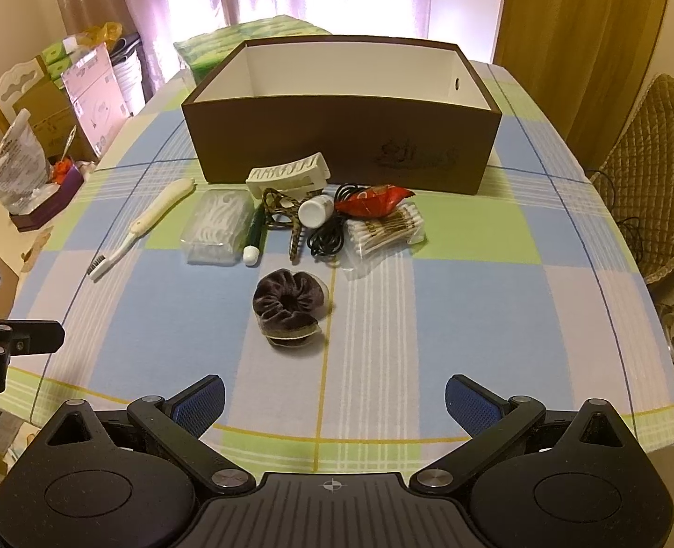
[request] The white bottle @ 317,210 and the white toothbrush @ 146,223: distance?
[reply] 20.8 cm
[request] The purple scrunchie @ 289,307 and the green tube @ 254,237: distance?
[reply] 10.3 cm
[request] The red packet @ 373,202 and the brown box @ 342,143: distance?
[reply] 7.2 cm
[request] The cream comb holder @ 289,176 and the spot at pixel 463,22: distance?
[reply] 96.0 cm
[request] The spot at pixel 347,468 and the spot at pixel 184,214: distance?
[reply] 32.6 cm
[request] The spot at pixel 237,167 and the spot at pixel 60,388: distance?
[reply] 30.9 cm
